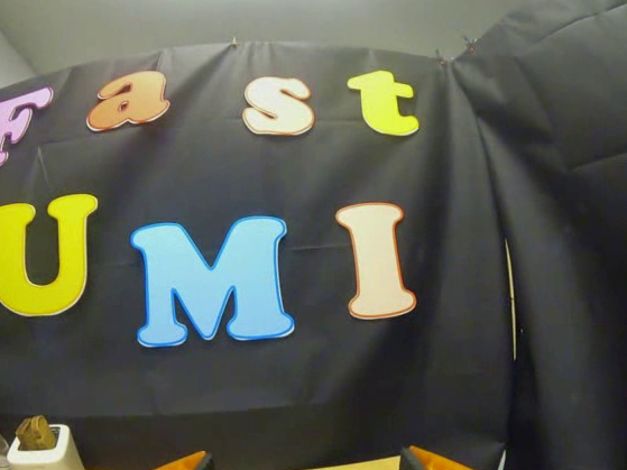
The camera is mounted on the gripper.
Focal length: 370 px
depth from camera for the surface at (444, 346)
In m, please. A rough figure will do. 0.80 m.
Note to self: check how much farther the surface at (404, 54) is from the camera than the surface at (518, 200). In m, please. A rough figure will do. 0.35 m.
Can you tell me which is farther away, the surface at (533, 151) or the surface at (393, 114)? The surface at (393, 114).
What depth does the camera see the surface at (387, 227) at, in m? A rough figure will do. 0.90 m.
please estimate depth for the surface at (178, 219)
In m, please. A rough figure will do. 0.83 m.
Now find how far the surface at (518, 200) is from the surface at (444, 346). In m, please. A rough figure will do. 0.46 m.
